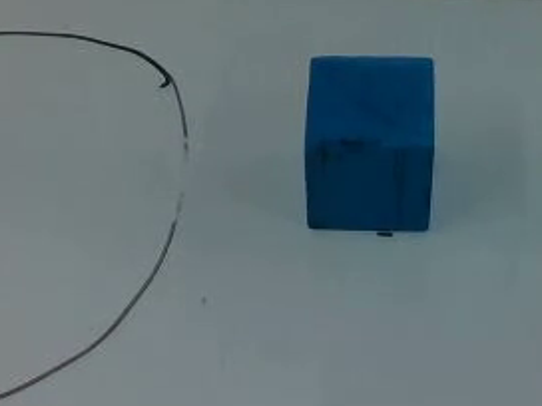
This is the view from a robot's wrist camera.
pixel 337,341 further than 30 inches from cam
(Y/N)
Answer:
N
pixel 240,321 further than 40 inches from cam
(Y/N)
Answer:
N
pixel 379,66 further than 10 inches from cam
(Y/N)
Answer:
Y
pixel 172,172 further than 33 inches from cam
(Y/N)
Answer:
N
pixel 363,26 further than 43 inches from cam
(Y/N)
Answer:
N
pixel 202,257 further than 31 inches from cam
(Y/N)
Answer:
N
